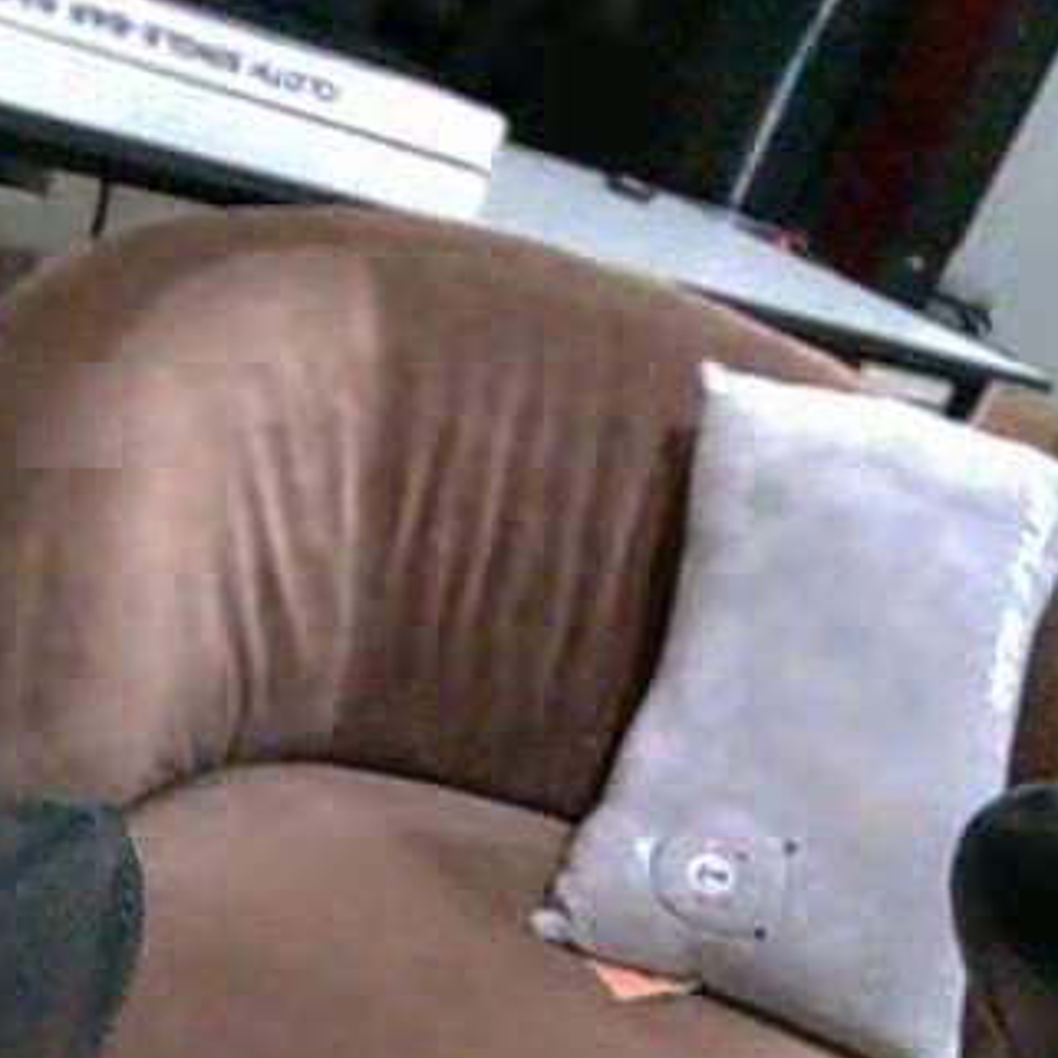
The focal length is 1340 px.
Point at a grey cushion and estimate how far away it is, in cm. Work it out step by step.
Position in the image: (819, 736)
Edge pixels: (747, 1002), (926, 412)
Span in pixels = sqrt((926 - 747)**2 + (1002 - 412)**2) = 617 px
True span ~ 40.1 cm
Depth = focal length * true span / span in pixels = 1340 * 40.1 / 617 = 87.1 cm
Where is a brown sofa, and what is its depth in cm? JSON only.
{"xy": [212, 565], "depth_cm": 82.7}
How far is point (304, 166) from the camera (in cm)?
101.3
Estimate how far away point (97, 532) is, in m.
0.733
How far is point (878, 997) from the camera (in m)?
0.820
